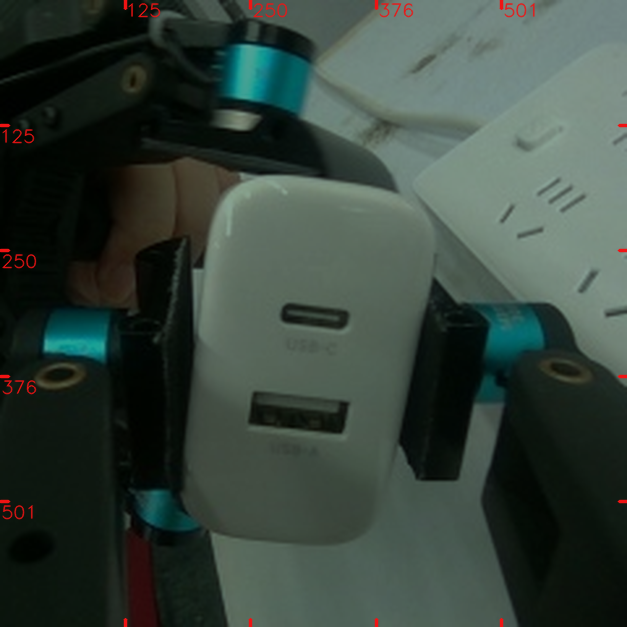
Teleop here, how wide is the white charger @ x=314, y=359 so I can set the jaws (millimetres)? 33
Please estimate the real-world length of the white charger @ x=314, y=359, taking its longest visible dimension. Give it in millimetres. 57
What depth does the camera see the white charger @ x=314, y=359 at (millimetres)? 86
